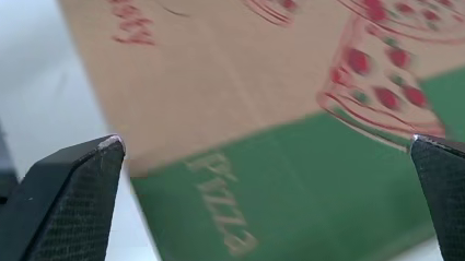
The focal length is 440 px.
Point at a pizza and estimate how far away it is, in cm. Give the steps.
Pixel: (372, 91)
Opposite edges: (333, 60), (431, 109)
Size in pixels = √((431 - 333)² + (109 - 60)²) = 110 px
Real size ≈ 4.0 cm
Distance from the camera = focal length × real size / size in pixels = 440 × 4.0 / 110 = 16.0 cm
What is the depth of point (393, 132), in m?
0.148
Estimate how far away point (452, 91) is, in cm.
16.9
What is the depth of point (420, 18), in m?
0.194
